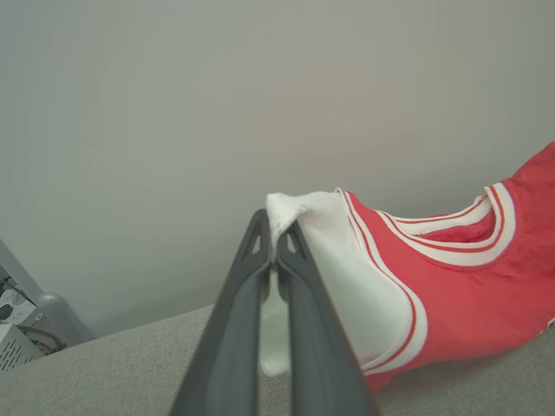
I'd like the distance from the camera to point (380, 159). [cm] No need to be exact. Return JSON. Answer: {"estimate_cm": 50}
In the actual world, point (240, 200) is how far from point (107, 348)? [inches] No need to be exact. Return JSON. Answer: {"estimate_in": 10}
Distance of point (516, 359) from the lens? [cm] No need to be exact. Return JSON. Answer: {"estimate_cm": 25}
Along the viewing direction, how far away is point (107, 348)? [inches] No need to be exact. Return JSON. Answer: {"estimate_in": 11}
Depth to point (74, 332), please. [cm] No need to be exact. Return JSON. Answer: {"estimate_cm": 52}
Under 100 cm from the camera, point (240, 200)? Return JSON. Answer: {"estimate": true}
